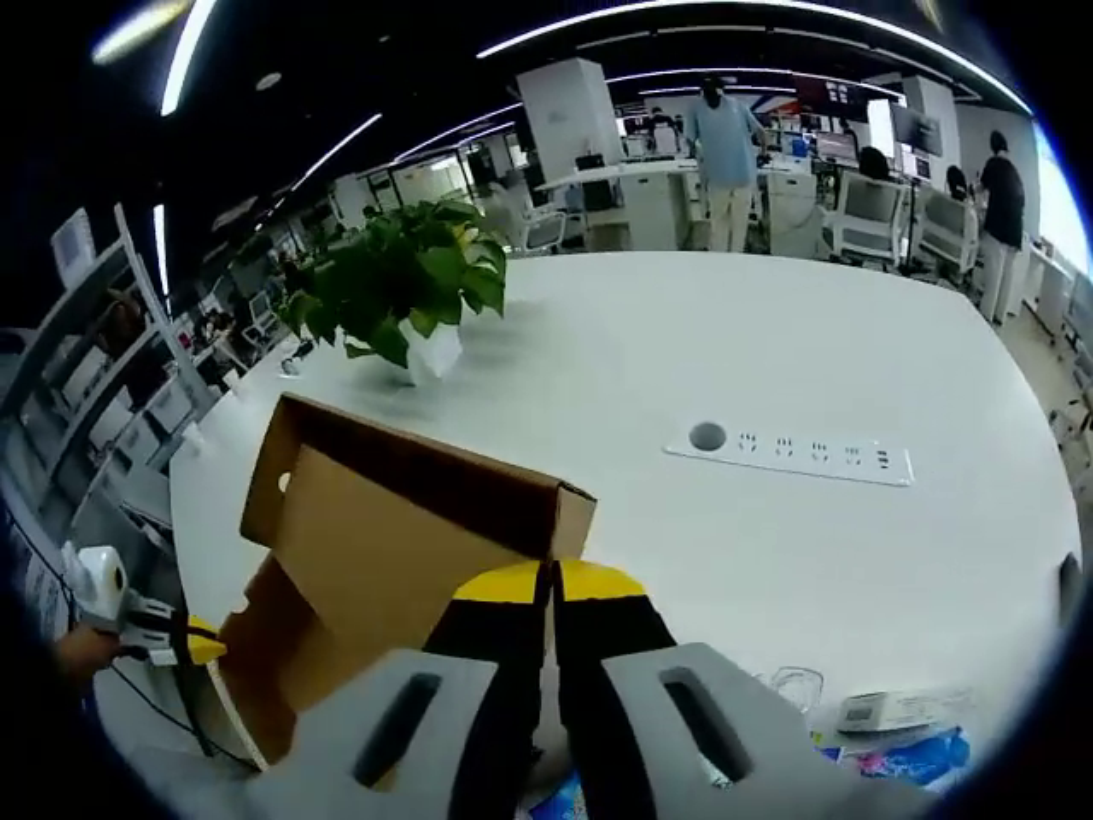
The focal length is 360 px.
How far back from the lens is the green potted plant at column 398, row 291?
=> 45.2 centimetres
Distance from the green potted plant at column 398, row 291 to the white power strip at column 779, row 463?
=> 51.1 centimetres
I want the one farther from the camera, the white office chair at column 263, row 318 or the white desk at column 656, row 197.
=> The white office chair
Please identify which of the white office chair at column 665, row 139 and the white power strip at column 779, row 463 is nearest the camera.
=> The white power strip
